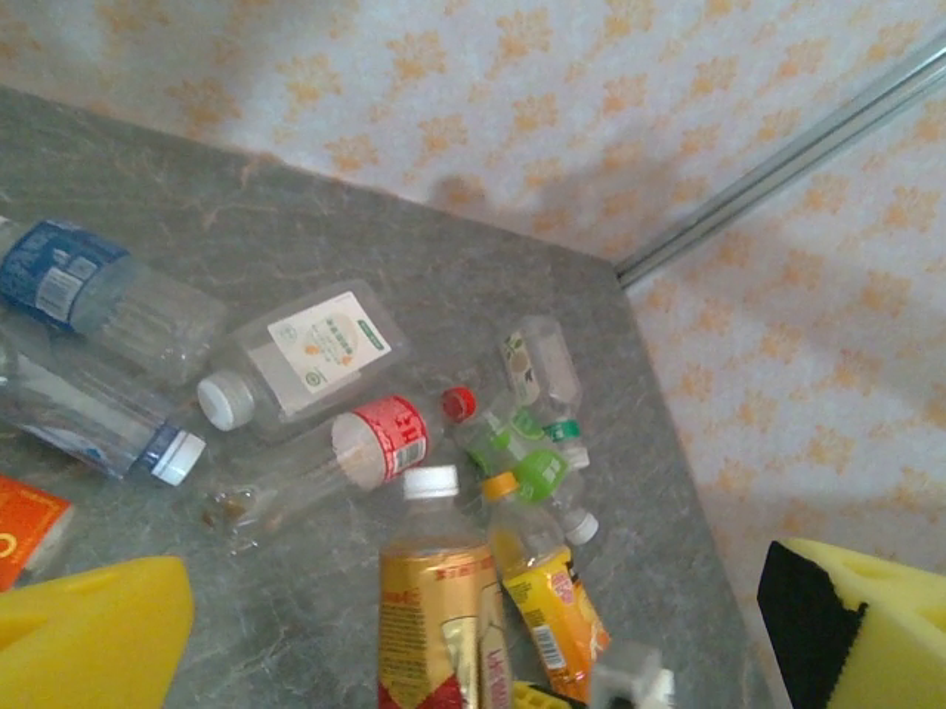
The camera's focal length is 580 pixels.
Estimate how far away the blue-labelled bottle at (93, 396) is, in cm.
32.6
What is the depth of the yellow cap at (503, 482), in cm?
49.9
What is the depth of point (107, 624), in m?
0.08
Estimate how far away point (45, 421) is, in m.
0.32
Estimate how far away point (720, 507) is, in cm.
76.9
